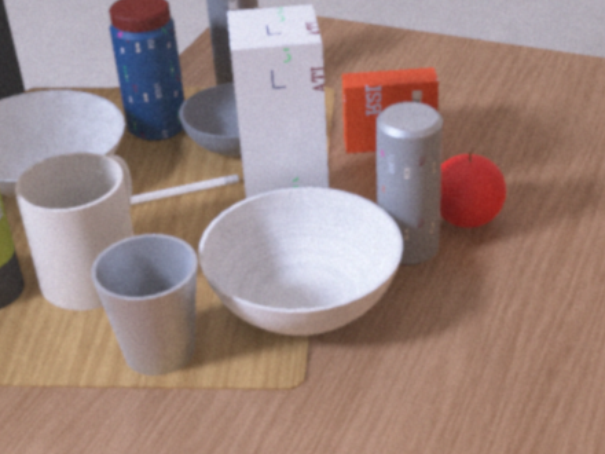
The box at pixel [279, 98] lies at roughly 88.4 centimeters from the camera.
Subtracting the depth of point [370, 424] from that of the pencil at pixel [184, 190] gives 24.1 centimeters.
The mug at pixel [73, 230] appears at a camera distance of 85.0 centimeters.
The z-distance from the camera to point [473, 167] is 93.4 centimeters.
In this image, point [234, 98] is behind point [490, 178] by roughly 18.7 centimeters.
The actual distance between the mug at pixel [73, 230] and the pencil at pixel [184, 190] is close to 18.8 centimeters.
The segment joining point [600, 72] and the box at pixel [279, 98] has a length of 45.9 centimeters.
